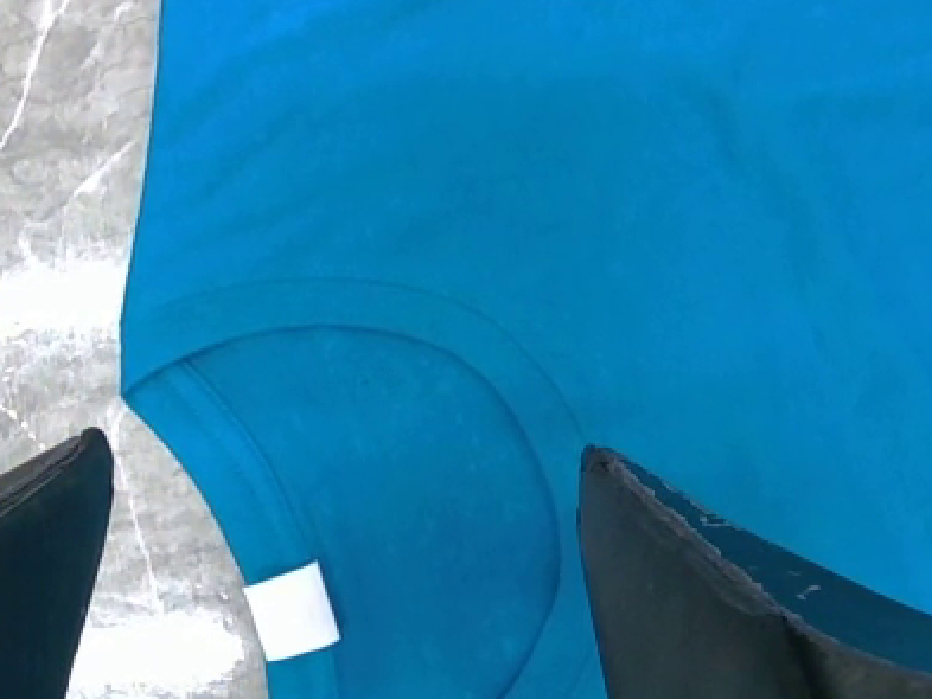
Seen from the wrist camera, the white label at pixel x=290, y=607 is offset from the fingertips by 2.1 cm to the left.
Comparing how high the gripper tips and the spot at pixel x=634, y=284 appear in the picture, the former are lower.
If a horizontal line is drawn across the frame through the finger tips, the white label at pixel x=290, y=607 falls below it.
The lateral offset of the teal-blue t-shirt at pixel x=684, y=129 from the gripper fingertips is 10.2 cm to the right.
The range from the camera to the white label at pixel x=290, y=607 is 28.2 cm.
